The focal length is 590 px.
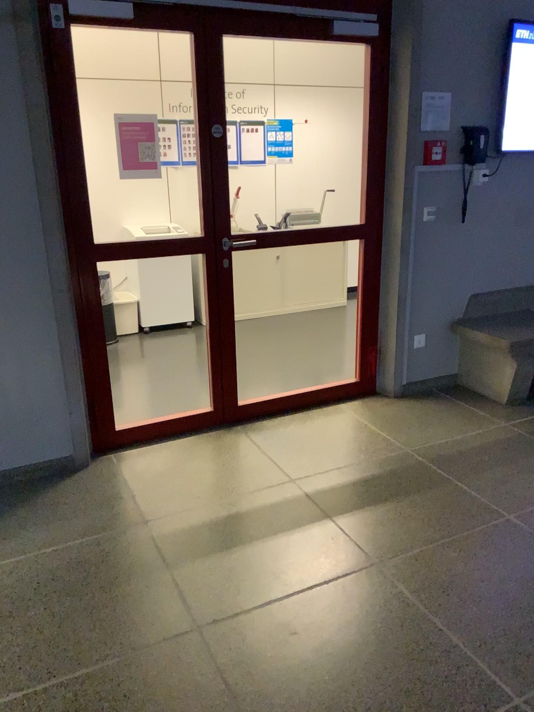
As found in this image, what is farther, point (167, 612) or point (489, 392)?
point (489, 392)

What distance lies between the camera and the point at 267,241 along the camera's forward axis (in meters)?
3.29

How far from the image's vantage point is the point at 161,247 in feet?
9.90

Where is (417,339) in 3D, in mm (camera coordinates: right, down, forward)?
(976, -57, 3799)

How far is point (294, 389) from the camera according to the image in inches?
144

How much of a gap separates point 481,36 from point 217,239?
1931 mm

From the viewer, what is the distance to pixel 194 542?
239cm

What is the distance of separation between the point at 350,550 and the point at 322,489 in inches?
18.2

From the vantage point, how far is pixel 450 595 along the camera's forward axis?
2.07 m

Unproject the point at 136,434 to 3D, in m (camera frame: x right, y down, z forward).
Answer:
(-0.71, 0.47, 3.23)

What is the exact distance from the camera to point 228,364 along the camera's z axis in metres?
3.35

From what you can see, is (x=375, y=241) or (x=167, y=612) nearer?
(x=167, y=612)

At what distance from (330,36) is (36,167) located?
1657mm

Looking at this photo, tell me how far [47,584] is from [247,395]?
1.86 meters

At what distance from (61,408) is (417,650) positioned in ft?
6.36

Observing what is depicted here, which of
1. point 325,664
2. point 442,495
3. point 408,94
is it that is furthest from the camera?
point 408,94

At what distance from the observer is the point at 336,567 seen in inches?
87.7

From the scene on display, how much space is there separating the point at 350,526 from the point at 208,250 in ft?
5.16

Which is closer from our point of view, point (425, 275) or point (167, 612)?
point (167, 612)

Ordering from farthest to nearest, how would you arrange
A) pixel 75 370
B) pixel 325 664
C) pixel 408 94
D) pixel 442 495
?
pixel 408 94, pixel 75 370, pixel 442 495, pixel 325 664

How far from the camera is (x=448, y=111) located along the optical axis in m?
3.43

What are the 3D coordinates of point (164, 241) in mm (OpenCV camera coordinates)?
(-519, -542, 3006)

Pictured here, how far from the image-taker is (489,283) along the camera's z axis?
395 cm
